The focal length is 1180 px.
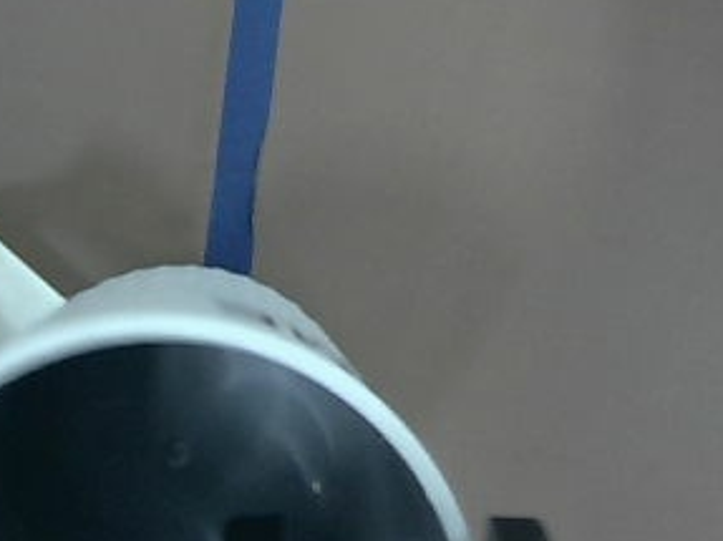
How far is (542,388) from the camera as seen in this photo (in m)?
0.249

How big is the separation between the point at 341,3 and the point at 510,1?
34mm

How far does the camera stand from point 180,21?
223mm

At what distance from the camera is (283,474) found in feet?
0.742

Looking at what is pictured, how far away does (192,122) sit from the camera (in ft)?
0.746

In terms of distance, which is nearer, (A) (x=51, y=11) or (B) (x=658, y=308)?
(A) (x=51, y=11)

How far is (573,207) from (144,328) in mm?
113

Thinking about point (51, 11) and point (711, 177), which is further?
point (711, 177)

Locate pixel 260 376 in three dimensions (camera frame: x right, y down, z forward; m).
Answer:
(-0.019, 0.020, 0.225)

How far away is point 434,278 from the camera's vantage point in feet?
0.789

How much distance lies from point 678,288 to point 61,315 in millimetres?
130

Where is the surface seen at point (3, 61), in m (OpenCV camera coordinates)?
(-0.068, -0.040, 0.220)

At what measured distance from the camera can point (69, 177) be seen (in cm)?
22.6

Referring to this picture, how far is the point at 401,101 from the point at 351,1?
0.073 ft

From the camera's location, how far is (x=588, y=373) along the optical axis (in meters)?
0.250

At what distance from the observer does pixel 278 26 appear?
0.747 ft

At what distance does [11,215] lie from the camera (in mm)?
225

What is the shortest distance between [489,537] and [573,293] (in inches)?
3.72

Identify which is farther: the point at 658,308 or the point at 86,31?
the point at 658,308

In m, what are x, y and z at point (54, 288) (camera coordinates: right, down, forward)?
(-0.060, 0.003, 0.229)

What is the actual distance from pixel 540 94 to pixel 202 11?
69 mm
